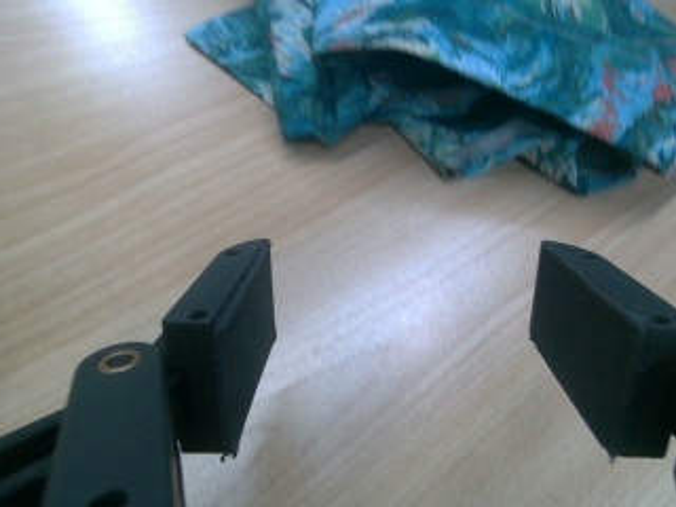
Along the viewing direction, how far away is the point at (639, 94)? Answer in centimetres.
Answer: about 15.6 cm
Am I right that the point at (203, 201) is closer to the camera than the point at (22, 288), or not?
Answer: nope
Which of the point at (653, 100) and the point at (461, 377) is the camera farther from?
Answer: the point at (653, 100)
